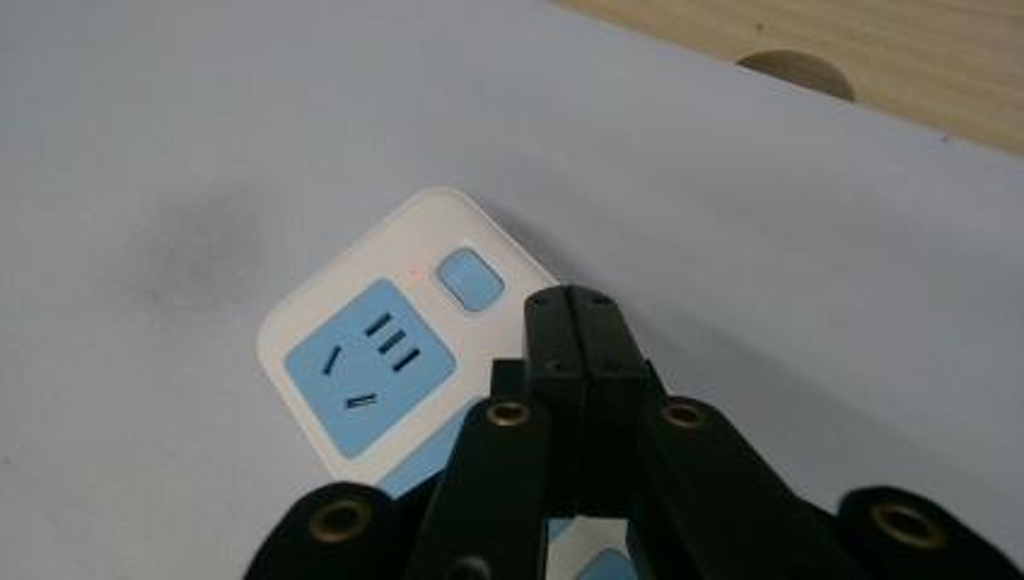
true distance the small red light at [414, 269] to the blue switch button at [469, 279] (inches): 0.6
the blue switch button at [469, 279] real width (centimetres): 1.2
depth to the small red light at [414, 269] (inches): 5.4
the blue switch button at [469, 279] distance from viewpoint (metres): 0.134
